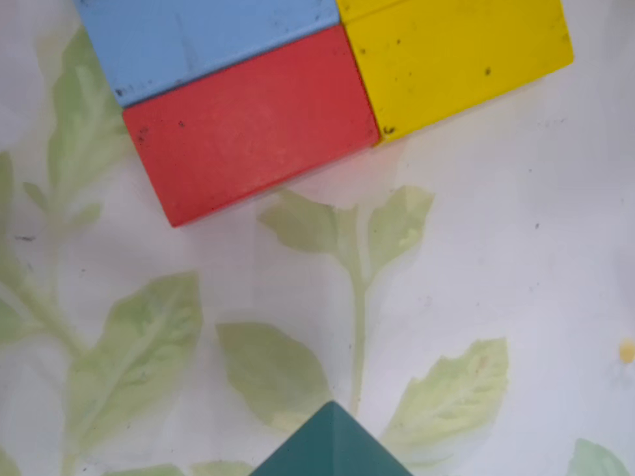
### What length does the red block at (x=278, y=116) have in centimeters? Leave out the unit.
6.0

### Report the depth value at the light blue block at (x=182, y=10). (Unit: centimeters) Leave out the unit.
10.9

